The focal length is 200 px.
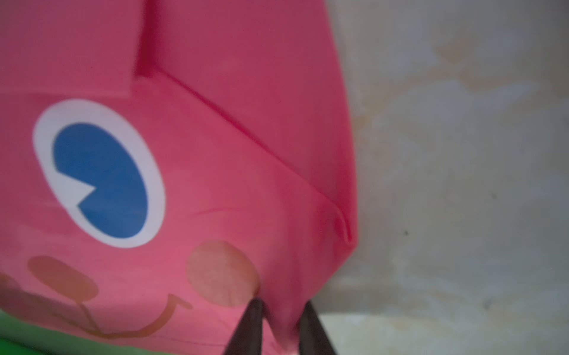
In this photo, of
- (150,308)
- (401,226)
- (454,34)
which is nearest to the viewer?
(454,34)

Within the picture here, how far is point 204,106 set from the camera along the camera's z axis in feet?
0.195

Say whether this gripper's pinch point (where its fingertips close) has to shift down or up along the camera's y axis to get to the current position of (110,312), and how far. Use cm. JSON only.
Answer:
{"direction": "down", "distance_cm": 2.3}

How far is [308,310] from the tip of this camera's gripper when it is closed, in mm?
18

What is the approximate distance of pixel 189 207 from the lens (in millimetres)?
78

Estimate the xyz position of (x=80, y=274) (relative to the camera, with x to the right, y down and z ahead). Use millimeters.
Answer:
(-112, 46, 111)

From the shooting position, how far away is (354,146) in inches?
2.45

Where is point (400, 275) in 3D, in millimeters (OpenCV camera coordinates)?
(45, 32, 76)

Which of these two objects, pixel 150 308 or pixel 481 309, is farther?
pixel 150 308

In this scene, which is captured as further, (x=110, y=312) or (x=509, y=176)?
(x=110, y=312)

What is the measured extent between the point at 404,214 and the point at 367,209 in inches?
0.47

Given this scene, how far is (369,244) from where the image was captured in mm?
74

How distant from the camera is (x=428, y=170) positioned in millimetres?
61

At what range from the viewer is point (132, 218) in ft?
0.282

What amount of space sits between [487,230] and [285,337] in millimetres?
85

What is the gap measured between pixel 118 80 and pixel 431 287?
12.6cm

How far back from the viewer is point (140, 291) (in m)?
0.108

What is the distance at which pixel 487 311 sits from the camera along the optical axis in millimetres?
72

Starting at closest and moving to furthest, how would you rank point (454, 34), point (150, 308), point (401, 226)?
1. point (454, 34)
2. point (401, 226)
3. point (150, 308)

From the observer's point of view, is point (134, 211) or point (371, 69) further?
point (134, 211)

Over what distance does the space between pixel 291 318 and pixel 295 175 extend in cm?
5.8

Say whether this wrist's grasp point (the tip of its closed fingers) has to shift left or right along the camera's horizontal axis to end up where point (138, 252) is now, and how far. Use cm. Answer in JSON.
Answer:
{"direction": "left", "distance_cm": 6.8}

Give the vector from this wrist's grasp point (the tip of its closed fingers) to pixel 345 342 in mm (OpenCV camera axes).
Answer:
(31, 19, 0)

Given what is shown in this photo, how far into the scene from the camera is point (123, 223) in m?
0.088

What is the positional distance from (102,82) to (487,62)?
0.108 m

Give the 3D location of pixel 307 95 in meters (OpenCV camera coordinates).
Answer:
(0.008, -0.024, 0.057)
